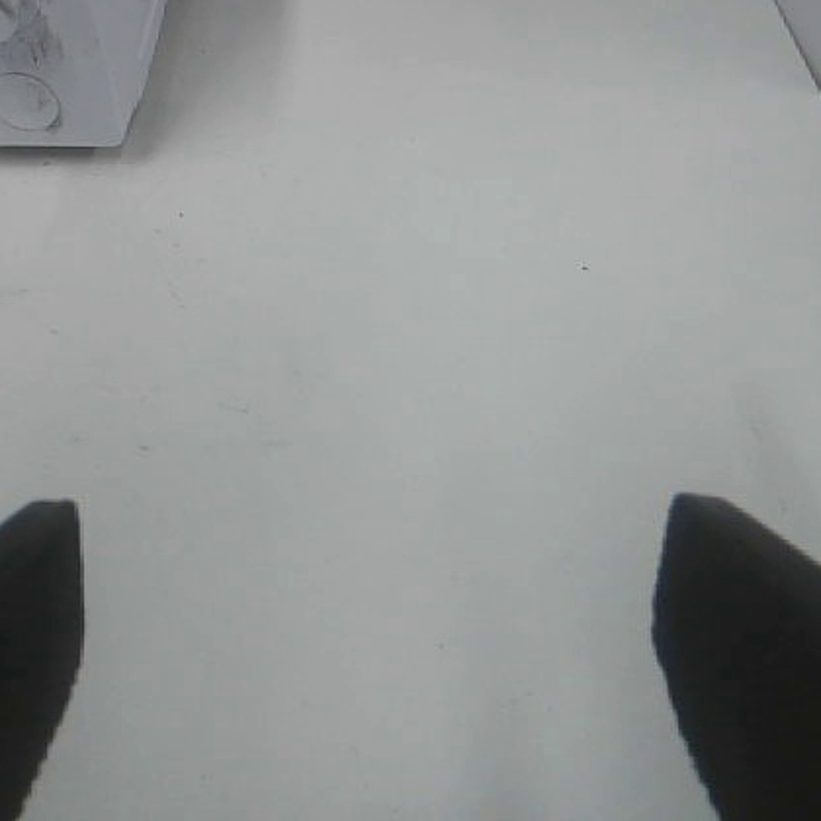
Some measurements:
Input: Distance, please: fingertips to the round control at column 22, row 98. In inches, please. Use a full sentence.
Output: The round control at column 22, row 98 sits 17.2 inches from the gripper's fingertips.
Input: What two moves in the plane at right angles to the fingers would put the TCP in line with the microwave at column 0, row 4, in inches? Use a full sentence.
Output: Aiming the tool tip at the microwave without moving forward requires 6.2 inches left and 1.7 inches up.
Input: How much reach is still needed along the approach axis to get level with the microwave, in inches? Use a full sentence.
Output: For the fingertips to be even with the microwave, the arm must advance 14.1 inches.
